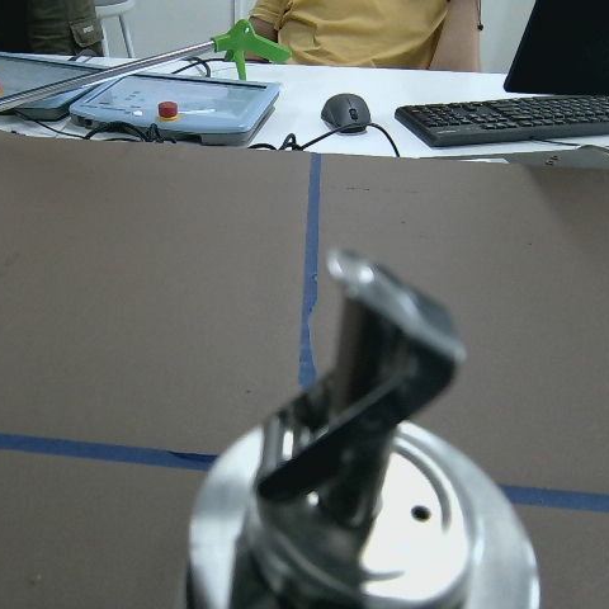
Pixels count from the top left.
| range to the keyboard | 36.2 in |
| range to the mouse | 36.8 in |
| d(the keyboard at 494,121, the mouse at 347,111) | 9.1 in |
